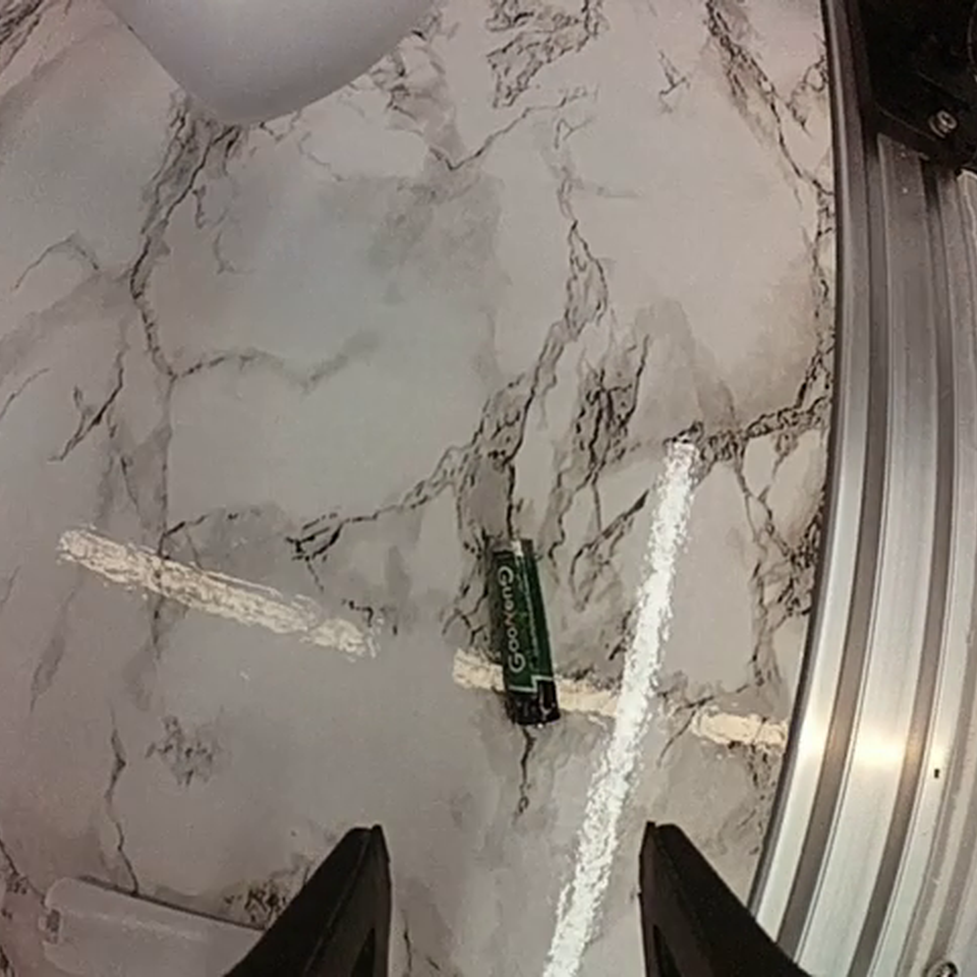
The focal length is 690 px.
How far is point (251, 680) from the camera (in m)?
0.149
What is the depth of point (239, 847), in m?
0.139
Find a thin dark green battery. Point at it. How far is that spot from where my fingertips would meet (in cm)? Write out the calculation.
Where the fingertips would meet: at (514, 860), depth ≈ 9.3 cm
Thin dark green battery: at (520, 629), depth ≈ 15.1 cm
Forward = object depth - fingertip depth = 15.1 - 9.3 = 5.8 cm
Right of the fingertips ≈ 0.2 cm
Down from the fingertips ≈ -2.5 cm
Total distance = sqrt(forward^2 + right^2 + down^2) = sqrt(5.8^2 + 0.2^2 + (-2.5)^2) = 6.3 cm
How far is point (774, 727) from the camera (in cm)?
16.2
